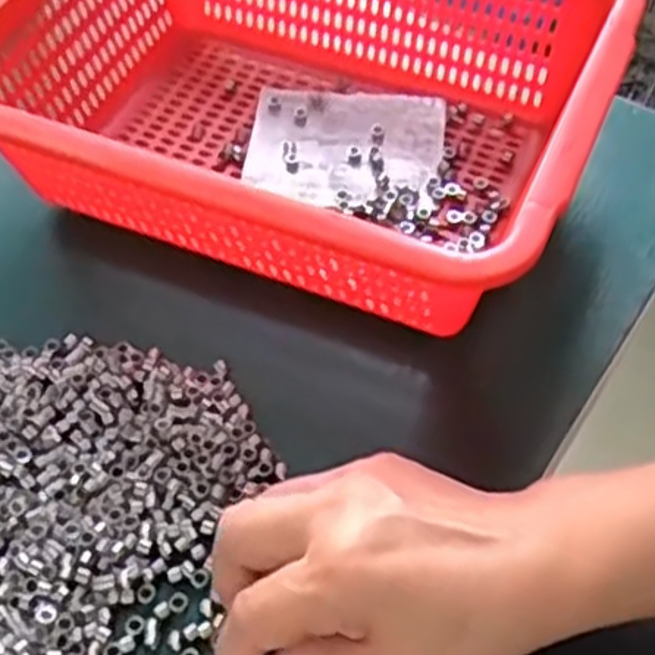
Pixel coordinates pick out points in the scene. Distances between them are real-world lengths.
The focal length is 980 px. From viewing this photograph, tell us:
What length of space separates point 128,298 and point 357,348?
121 mm

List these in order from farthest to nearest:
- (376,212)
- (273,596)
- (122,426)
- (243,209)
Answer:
1. (376,212)
2. (122,426)
3. (243,209)
4. (273,596)

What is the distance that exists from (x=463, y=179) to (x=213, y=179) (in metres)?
0.173

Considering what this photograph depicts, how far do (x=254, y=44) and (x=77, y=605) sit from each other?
357 millimetres

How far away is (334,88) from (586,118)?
0.671ft

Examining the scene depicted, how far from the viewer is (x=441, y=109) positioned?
1.857ft

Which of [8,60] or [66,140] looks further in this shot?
[8,60]

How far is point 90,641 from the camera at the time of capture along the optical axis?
1.289 feet

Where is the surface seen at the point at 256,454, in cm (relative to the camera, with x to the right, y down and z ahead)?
(-3.1, 5.6, 43.6)

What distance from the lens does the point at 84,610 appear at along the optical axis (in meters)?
0.400

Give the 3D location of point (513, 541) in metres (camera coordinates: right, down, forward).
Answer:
(0.065, 0.075, 0.341)

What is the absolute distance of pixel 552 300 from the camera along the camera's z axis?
0.477m

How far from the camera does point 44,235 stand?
52.4cm

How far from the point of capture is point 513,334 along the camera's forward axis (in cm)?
46.6

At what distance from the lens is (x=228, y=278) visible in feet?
1.626

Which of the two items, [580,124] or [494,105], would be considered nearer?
[580,124]

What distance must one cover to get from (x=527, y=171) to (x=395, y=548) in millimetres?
272

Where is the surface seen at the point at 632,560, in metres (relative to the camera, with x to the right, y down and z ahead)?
(0.105, 0.080, 0.330)

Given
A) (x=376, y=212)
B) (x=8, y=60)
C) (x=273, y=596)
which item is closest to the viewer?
(x=273, y=596)

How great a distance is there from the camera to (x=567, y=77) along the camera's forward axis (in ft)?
1.748

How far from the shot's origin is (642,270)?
0.497 m

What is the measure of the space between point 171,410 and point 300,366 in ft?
0.209

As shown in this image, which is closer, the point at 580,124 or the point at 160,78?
the point at 580,124
